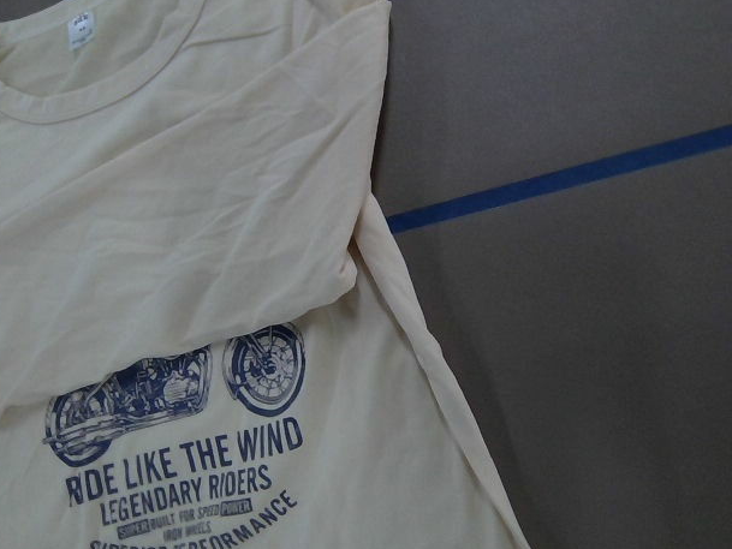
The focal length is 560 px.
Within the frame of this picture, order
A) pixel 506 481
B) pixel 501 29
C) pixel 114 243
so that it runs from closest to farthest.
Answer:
pixel 506 481
pixel 501 29
pixel 114 243

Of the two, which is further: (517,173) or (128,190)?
(128,190)

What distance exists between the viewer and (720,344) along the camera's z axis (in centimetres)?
25.4

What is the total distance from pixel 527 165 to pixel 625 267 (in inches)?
2.74

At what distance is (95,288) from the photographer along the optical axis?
0.331 meters

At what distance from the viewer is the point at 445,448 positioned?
0.914 feet

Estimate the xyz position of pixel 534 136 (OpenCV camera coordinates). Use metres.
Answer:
(0.086, -0.071, 0.285)

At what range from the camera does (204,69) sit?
33.6 centimetres

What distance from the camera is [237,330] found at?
30.4 cm

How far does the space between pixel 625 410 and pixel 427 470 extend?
9.9cm

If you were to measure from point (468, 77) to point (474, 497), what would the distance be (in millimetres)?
216

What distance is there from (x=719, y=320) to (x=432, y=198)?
5.80 inches

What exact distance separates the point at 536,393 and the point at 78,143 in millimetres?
310

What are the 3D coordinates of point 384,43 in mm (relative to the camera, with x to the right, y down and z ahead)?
(10, -128, 308)

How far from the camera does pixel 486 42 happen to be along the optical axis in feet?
0.972

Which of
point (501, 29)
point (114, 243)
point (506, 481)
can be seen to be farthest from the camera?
point (114, 243)

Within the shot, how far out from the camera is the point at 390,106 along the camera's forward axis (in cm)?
30.7

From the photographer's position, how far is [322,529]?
0.935 feet

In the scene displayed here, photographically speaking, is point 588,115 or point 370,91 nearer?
point 588,115

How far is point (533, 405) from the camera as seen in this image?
0.271m

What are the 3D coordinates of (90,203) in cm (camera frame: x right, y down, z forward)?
(-16.8, -4.3, 33.9)

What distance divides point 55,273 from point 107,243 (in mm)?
40
